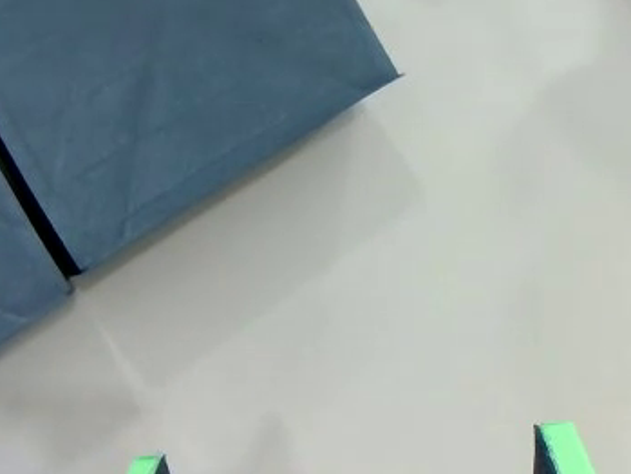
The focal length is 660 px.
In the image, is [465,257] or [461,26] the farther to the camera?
[461,26]

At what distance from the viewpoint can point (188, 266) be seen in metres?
0.383

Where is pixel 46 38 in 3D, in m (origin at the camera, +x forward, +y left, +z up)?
(0.306, 0.137, 0.101)

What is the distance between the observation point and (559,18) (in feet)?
1.698

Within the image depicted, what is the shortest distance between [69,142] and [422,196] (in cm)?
23.1

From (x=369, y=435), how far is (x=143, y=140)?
0.704ft

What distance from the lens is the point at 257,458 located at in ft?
1.190

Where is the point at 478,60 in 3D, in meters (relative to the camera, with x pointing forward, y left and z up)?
(0.480, -0.123, 0.136)

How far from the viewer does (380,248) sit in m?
0.417

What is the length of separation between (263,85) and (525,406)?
264 millimetres

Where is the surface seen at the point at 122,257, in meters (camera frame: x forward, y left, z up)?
(0.375, 0.114, -0.011)

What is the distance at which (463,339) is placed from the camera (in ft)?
1.360

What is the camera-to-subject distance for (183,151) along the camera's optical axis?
0.332 m

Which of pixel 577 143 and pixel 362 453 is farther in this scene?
pixel 577 143

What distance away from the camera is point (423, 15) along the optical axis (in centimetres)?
47.8

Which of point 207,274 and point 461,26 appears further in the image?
point 461,26

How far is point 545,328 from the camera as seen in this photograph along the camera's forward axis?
0.432 meters

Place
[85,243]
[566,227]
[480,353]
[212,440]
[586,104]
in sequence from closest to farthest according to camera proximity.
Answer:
[85,243], [212,440], [480,353], [566,227], [586,104]

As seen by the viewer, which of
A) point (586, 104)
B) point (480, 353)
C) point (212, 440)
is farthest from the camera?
point (586, 104)

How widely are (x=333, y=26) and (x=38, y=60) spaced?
167 mm

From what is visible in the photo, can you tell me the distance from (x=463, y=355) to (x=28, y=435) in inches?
10.68

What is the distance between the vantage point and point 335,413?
38.1cm

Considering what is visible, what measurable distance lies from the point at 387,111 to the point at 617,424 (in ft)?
0.913
